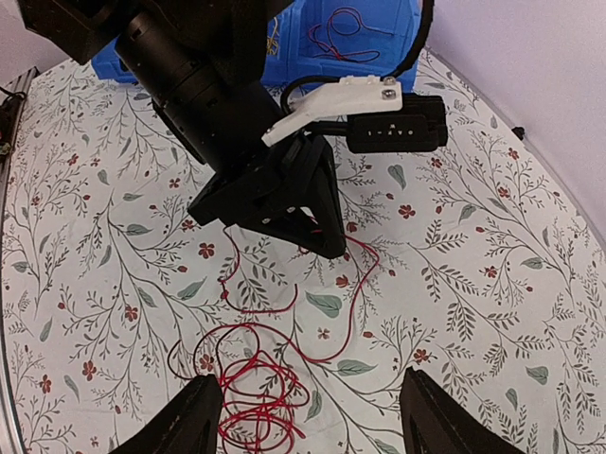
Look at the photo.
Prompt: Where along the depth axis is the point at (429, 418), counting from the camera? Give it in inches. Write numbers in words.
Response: Three inches.

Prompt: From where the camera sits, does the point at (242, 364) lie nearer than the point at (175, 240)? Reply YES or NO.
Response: YES.

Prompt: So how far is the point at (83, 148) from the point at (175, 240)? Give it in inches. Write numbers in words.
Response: Nine inches.

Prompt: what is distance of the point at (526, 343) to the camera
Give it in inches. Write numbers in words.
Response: Ten inches.

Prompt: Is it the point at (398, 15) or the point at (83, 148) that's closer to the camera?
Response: The point at (83, 148).

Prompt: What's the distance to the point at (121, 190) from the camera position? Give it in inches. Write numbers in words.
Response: Thirteen inches.

